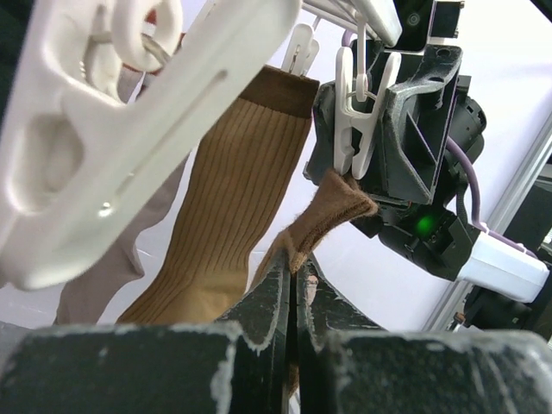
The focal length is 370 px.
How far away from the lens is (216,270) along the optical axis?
0.280 m

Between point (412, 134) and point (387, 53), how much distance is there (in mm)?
78

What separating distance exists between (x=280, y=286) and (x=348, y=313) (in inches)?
0.96

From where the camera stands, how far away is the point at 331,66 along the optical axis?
64.3cm

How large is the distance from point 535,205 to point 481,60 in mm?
399

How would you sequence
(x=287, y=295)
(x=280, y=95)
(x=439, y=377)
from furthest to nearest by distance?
(x=280, y=95), (x=287, y=295), (x=439, y=377)

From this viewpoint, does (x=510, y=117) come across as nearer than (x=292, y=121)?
No

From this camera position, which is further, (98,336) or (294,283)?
(294,283)

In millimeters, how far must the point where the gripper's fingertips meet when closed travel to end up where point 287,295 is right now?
52

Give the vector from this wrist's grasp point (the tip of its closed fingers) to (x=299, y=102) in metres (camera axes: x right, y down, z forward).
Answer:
(0.009, -0.089, 0.101)

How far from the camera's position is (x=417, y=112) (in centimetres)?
20.3

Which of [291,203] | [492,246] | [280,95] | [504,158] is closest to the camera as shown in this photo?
[280,95]

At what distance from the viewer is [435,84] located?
0.621 ft

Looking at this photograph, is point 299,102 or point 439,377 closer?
point 439,377

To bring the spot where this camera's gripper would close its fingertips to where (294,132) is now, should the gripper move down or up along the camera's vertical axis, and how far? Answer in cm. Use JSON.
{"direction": "up", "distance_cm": 7.0}

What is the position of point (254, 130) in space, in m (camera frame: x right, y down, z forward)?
(-0.014, -0.052, 0.256)

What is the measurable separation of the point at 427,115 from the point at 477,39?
0.633 meters

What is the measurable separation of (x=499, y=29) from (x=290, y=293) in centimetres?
82.9

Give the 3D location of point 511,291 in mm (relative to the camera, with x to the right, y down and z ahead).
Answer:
(281, 101, 424)

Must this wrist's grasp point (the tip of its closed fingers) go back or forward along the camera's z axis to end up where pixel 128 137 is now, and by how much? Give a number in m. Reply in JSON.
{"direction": "back", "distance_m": 0.096}

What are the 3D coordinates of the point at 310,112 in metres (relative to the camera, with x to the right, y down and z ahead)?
(0.024, -0.064, 0.252)

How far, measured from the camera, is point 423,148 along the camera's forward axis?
19.1 centimetres

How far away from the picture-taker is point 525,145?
789 mm

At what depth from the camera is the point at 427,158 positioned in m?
0.196

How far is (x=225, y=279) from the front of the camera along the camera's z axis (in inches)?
11.15

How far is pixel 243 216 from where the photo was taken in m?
0.269

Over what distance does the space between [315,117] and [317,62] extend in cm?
52.9
